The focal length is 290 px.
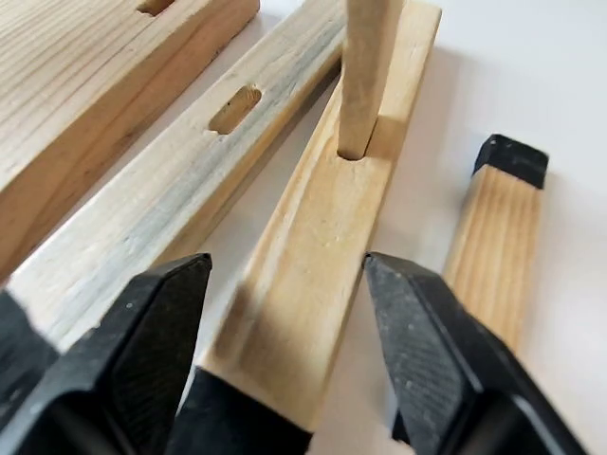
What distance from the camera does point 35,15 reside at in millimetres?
154

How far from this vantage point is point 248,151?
0.117m

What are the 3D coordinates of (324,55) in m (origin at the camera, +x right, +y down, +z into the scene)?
(0.013, -0.094, 0.144)

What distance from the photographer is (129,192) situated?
0.108 meters

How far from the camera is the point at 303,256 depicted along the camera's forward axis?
9.8 cm

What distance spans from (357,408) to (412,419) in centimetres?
2.8

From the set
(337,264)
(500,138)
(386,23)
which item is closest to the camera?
(386,23)

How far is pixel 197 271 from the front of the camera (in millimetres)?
86

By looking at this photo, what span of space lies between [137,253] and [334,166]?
7.7cm

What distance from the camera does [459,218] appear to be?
12.7cm

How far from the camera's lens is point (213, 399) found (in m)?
0.079

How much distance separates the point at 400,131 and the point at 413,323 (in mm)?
89

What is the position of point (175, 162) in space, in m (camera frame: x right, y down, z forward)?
(-0.048, -0.032, 0.113)

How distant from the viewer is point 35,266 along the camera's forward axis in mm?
96

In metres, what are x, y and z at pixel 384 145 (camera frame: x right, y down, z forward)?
(0.035, -0.041, 0.119)

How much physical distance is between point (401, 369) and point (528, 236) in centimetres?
8.6

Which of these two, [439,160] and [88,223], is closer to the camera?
[88,223]

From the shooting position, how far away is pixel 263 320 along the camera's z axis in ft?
0.288

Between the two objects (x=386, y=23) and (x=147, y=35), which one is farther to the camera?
(x=147, y=35)

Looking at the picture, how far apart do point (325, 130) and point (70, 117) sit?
0.106m

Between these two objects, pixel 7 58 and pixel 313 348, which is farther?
pixel 7 58

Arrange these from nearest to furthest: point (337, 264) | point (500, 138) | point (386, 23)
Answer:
point (386, 23) → point (337, 264) → point (500, 138)
